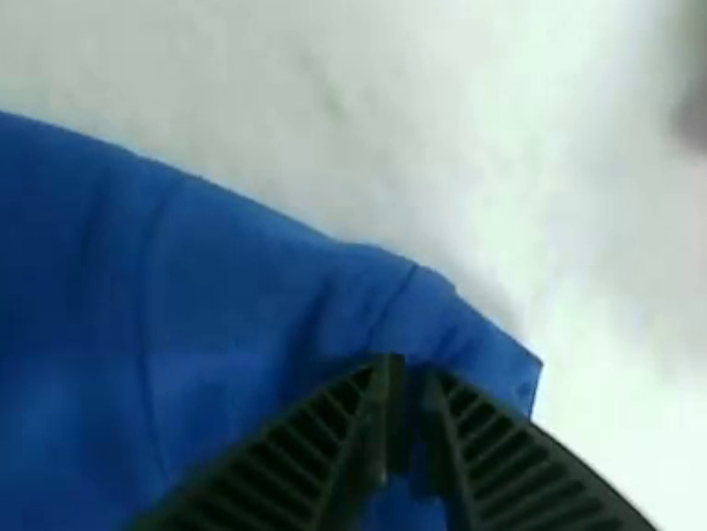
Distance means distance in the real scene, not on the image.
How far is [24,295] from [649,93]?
0.336 ft

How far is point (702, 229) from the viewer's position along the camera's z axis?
0.430ft

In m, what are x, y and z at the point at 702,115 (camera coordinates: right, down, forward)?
(0.055, -0.024, 0.126)

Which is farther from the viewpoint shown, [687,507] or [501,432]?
[687,507]

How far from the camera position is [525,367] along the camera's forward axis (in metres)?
0.13

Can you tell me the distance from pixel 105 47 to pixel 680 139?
0.297ft

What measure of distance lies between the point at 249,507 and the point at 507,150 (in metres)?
0.07

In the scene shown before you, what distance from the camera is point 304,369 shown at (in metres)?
0.13

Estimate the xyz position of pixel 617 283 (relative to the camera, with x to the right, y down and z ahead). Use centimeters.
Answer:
(4.4, 0.3, 13.5)

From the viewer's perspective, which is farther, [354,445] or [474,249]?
[474,249]

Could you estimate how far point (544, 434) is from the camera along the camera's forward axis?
108mm

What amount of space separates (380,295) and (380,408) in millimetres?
18

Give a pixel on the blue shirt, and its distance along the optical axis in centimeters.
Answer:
[67,321], 13.7 centimeters

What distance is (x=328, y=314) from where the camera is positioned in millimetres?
131

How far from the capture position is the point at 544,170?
13.1 cm

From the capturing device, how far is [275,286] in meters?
0.13

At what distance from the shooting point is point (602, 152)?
0.424 feet
